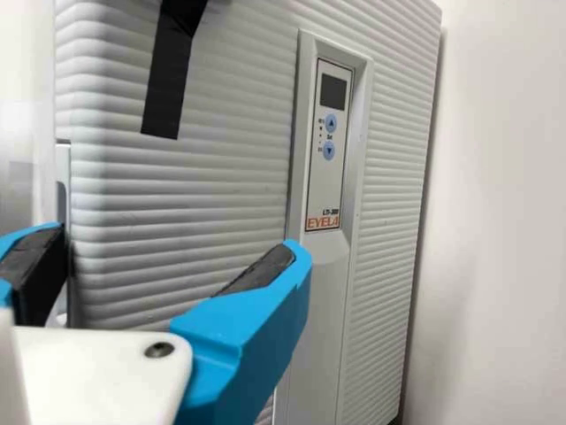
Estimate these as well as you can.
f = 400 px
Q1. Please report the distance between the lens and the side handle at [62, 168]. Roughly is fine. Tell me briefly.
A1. It's about 7 inches away.

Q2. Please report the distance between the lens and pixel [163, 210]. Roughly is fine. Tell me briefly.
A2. It's about 8 inches away.

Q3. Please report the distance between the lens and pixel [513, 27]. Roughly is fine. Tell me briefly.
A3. It's about 13 inches away.

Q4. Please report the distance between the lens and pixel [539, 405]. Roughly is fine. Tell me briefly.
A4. It's about 13 inches away.

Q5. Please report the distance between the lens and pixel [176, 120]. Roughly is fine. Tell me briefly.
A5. It's about 8 inches away.

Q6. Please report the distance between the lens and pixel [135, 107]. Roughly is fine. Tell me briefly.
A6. It's about 7 inches away.

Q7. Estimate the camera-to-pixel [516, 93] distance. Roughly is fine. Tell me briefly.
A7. I'd say 13 inches.

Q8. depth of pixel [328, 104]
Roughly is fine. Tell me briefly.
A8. Pixel [328, 104] sits about 11 inches away.

